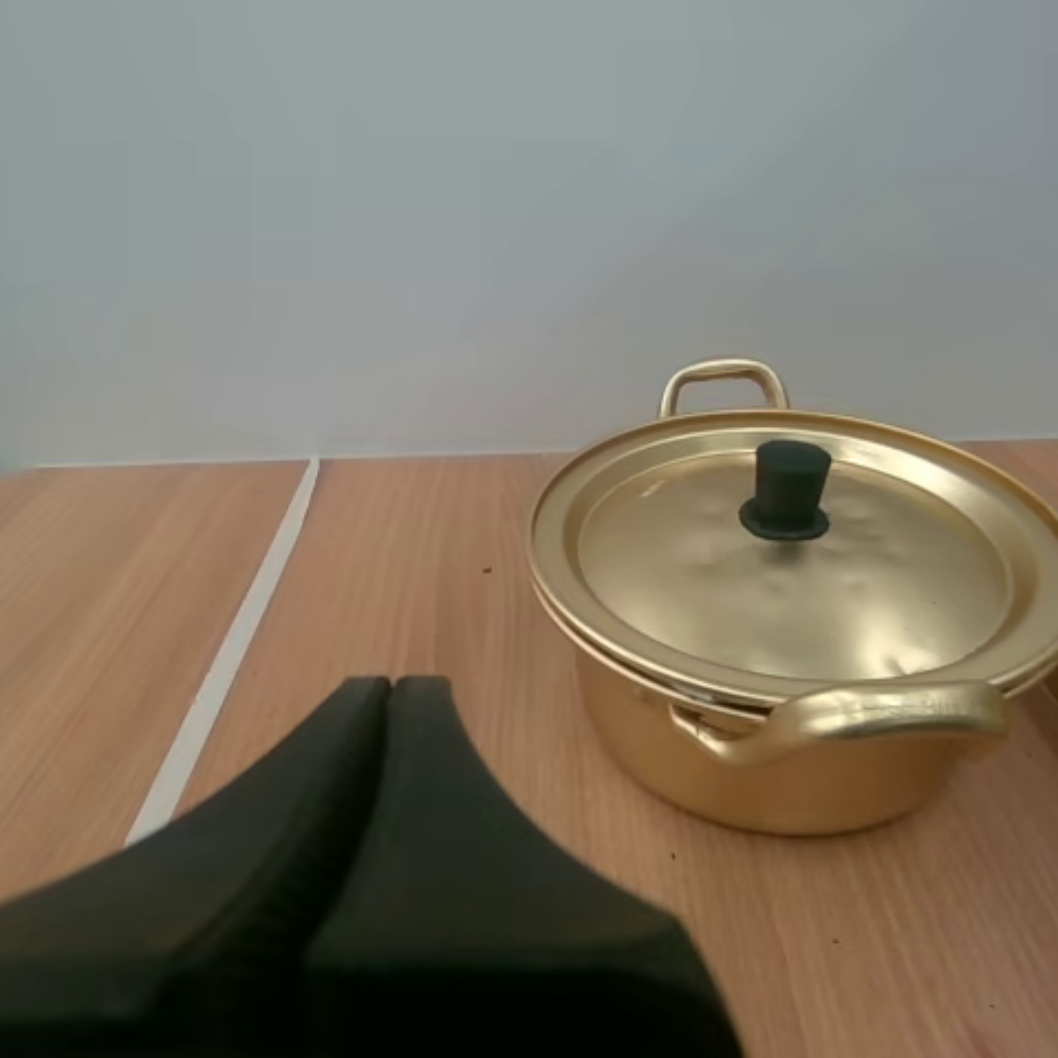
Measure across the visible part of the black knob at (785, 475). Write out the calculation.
Real size: about 3.2 cm
Edges: (782, 541), (788, 440)
Size in pixels = sqrt((788 - 782)^2 + (541 - 440)^2) = 101 px
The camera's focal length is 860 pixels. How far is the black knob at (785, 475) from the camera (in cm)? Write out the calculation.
Distance from the camera = focal length * real size / size in pixels = 860 * 3.2 / 101 = 27.2 cm
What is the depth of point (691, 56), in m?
0.386
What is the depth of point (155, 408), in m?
0.503
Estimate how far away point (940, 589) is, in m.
0.251
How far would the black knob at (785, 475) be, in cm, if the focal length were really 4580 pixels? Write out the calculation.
Distance from the camera = focal length * real size / size in pixels = 4580 * 3.2 / 101 = 145.1 cm
